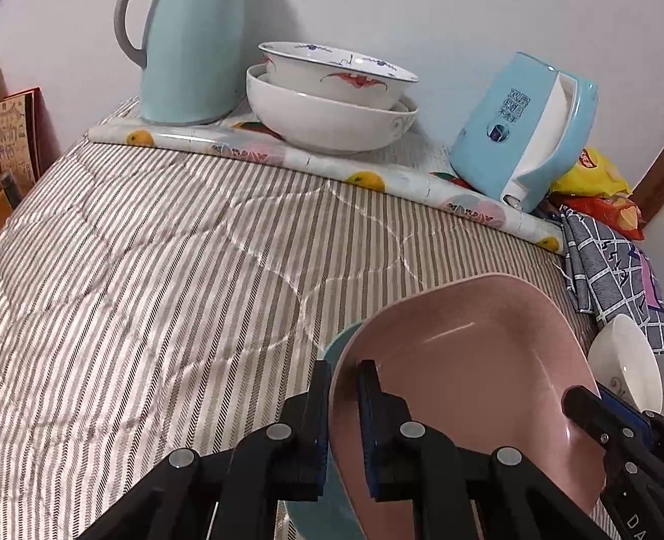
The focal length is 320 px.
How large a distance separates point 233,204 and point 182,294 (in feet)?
0.321

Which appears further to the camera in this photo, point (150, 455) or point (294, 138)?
point (294, 138)

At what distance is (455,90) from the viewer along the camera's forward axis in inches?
15.54

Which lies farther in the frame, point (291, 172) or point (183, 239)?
point (291, 172)

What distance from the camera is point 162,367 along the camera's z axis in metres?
0.168

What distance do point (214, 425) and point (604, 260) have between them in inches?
16.71

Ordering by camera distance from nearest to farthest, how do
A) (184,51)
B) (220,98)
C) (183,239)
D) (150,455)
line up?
1. (150,455)
2. (183,239)
3. (184,51)
4. (220,98)

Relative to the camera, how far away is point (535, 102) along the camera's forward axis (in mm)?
268

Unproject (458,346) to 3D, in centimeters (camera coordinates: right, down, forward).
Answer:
(6.3, 3.7, 14.4)

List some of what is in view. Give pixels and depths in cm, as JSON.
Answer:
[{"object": "blue plate", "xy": [332, 523], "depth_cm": 10.5}, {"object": "striped quilt", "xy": [143, 293], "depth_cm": 19.4}, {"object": "pink plate", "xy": [476, 375], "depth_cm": 13.9}]

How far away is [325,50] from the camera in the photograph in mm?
353

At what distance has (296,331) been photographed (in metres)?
0.205

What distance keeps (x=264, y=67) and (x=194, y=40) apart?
88 mm

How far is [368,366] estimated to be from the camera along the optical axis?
0.109m

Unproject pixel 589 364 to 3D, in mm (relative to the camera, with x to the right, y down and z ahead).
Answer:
(254, 89, 223)

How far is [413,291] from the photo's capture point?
0.816 feet

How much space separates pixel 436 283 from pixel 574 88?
0.264m

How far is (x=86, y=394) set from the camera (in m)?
0.141
